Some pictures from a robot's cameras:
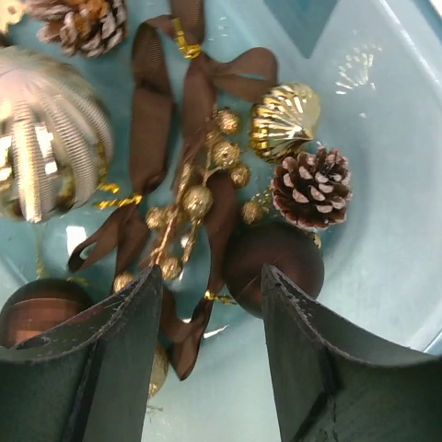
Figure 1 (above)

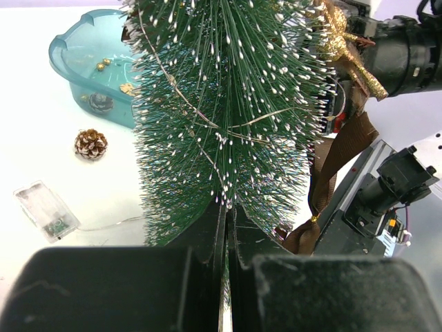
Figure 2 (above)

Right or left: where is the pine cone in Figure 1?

Right

